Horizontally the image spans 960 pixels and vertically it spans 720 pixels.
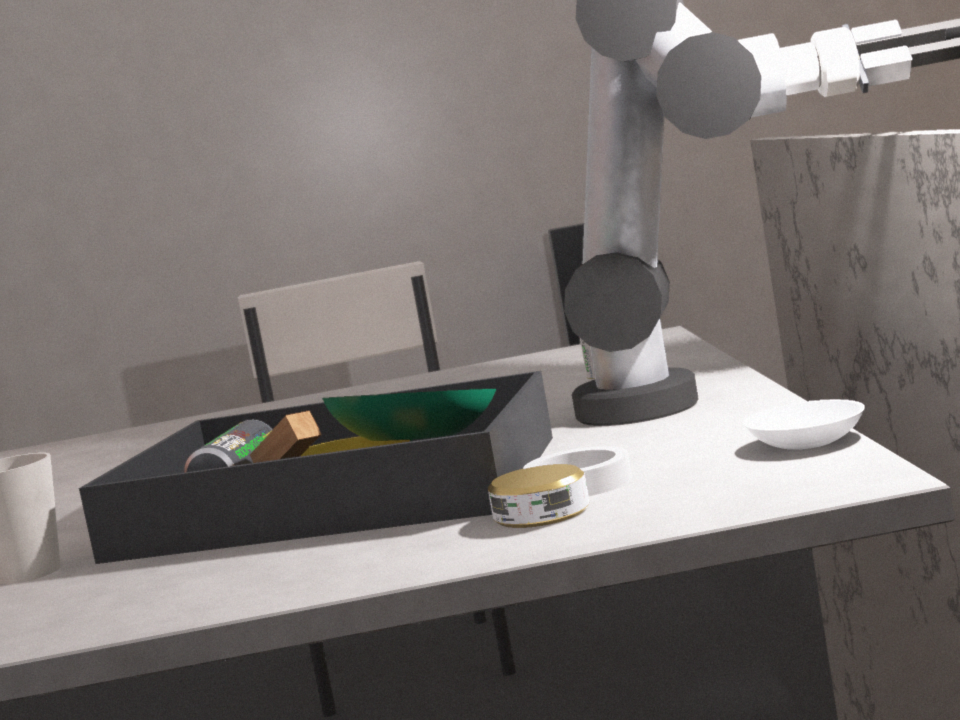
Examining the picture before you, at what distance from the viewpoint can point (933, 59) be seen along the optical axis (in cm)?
157.9

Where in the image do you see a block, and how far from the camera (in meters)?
(288,438), 1.454 meters

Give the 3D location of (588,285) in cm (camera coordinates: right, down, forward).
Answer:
(11.7, -8.0, 165.0)

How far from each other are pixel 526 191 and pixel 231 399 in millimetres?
1084

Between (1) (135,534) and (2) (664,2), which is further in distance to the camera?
(2) (664,2)

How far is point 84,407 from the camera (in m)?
4.509

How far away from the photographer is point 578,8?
5.251 feet

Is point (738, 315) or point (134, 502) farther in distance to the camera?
point (738, 315)

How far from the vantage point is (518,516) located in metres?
1.302

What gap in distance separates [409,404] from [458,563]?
0.256m

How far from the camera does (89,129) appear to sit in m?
4.421

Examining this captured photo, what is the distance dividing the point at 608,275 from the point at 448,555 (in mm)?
485

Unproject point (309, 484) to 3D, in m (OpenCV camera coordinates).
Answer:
(-0.156, 0.114, 1.400)

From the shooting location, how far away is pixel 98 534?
1449 millimetres

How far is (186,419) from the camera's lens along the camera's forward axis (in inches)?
89.33

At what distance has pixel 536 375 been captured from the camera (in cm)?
162.0

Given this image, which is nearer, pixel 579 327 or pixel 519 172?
pixel 579 327

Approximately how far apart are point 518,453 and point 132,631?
1.392 ft
